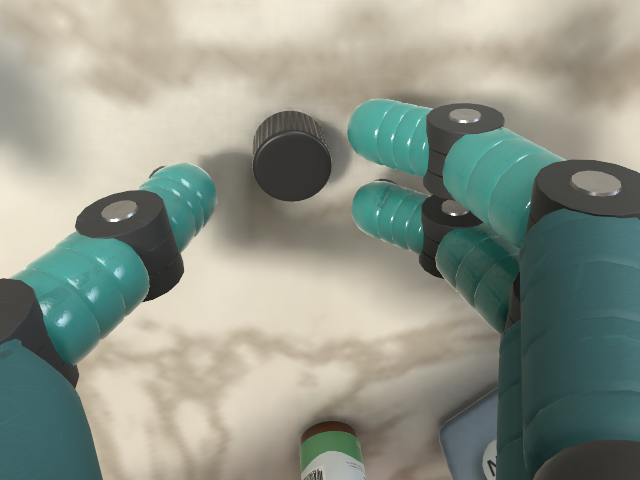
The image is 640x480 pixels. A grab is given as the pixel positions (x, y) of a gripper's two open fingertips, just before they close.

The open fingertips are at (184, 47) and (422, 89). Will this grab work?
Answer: No

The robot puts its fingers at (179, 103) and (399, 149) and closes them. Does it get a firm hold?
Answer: Yes

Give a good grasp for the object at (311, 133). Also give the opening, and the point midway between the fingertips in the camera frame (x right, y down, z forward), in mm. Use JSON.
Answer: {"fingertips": [[212, 158], [366, 140]], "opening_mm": 45, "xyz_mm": [-9, -26, 140]}

